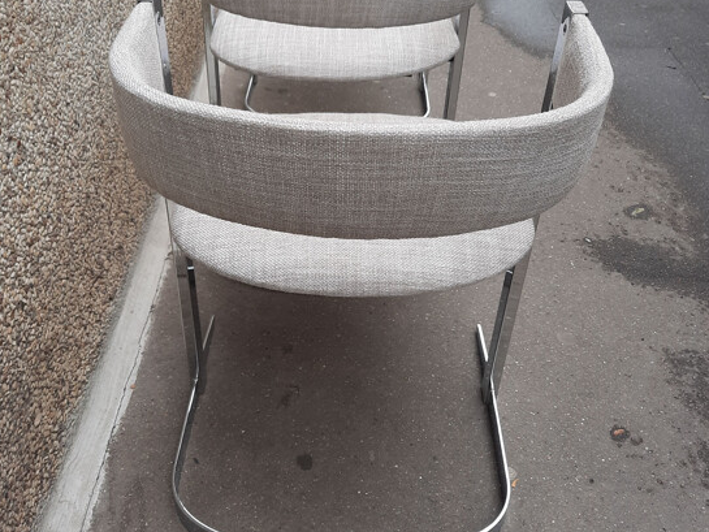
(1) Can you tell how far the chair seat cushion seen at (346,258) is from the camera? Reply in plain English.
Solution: 1.21 metres.
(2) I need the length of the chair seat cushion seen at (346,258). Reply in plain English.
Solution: Around 0.45 metres, longest side.
